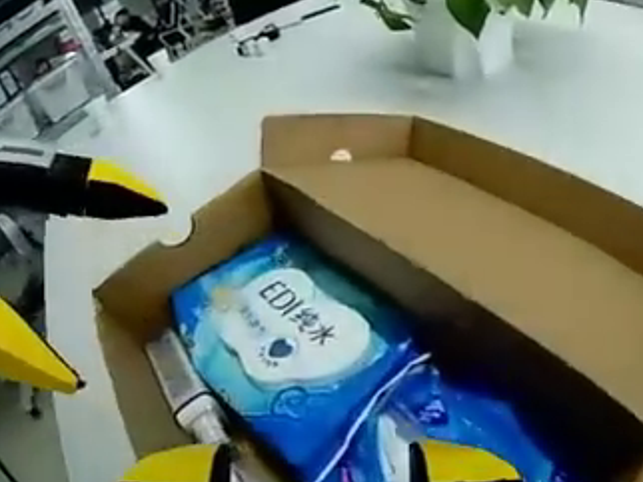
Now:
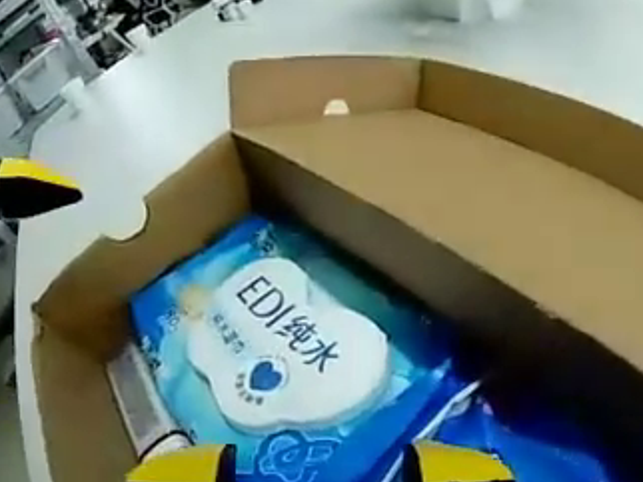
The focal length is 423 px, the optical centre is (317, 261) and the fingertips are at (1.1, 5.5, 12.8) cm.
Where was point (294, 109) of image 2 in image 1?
[310, 154]
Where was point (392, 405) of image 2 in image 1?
[371, 367]
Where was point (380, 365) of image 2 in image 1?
[364, 342]
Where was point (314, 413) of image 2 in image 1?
[315, 373]
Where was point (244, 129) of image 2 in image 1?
[271, 168]
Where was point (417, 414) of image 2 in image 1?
[386, 372]
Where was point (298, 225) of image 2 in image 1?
[308, 244]
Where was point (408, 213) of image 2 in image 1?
[395, 242]
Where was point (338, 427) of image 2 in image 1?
[332, 383]
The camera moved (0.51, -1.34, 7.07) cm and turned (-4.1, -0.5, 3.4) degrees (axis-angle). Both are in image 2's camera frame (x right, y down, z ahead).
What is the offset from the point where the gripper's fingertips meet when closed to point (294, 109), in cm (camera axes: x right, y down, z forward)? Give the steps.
Match in image 1: (310, 154)
Lens distortion: too large to triangulate
Depth ≈ 24.2 cm
Right of the camera ≈ -1.4 cm
Down from the camera ≈ -9.1 cm
From the fingertips = (right, down, depth) − fingertips = (-1.4, -9.1, 24.2) − (1.1, 5.5, 12.8) = (-2.5, -14.6, 11.4) cm
Between the fingers? no
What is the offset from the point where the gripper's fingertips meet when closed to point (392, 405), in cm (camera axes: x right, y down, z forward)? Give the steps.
Match in image 1: (371, 367)
Lens distortion: small
Corrected for the turn = (371, 367) rotated by (4.1, 0.5, -3.4) degrees = (379, 332)
Parallax in y = 332 − 405 = -73 px
Pixels from centre = 332 − 261 = 71 px
Depth = (focal length × move down − pixels from centre × move ahead) ÷ parallax = (423 × (-1.34) − 71 × 7.07) ÷ (-73) = (-566.82 − 501.97) ÷ (-73) = -1068.79 ÷ (-73) = 14.6 cm
Right of the camera ≈ 2.7 cm
Down from the camera ≈ 5.3 cm
From the fingertips = (right, down, depth) − fingertips = (2.7, 5.3, 14.6) − (1.1, 5.5, 12.8) = (1.6, -0.2, 1.8) cm
Between the fingers? no
